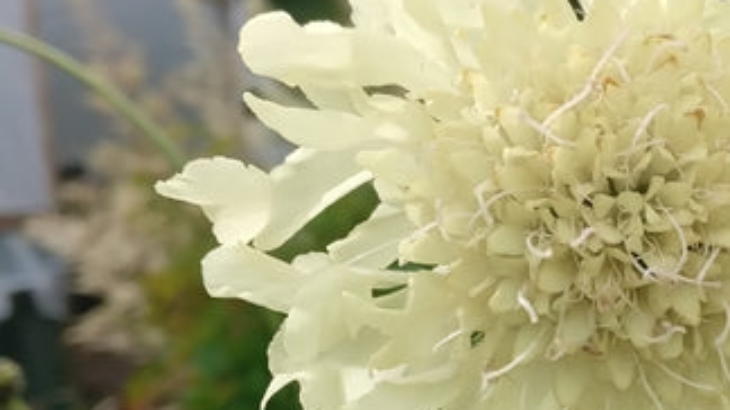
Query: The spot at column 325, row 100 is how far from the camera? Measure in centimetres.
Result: 12.7 cm
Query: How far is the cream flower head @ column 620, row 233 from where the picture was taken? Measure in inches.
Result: 4.8 in
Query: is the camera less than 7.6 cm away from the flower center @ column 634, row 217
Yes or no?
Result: no
